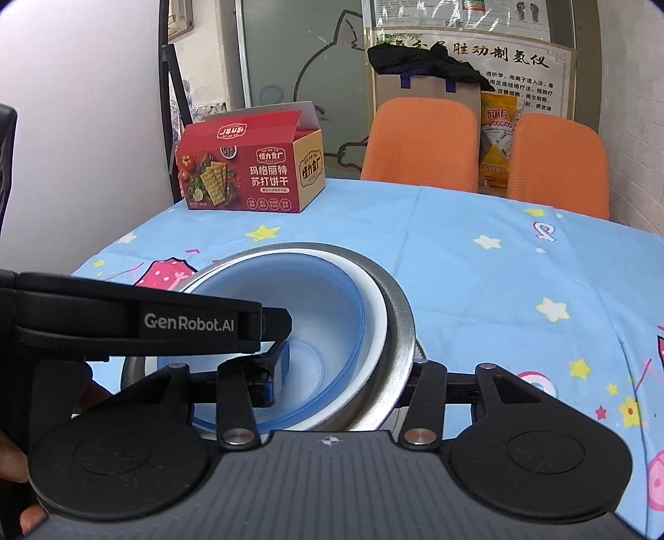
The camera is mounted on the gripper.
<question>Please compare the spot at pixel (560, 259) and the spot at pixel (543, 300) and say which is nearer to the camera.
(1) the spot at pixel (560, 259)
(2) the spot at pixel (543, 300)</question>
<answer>(2)</answer>
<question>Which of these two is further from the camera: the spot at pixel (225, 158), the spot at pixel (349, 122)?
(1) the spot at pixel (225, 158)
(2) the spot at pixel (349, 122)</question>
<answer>(2)</answer>
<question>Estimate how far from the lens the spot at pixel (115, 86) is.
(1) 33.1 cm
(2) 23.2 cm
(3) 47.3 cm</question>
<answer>(3)</answer>
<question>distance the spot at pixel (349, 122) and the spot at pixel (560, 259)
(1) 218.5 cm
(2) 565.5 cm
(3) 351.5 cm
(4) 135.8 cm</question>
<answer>(4)</answer>
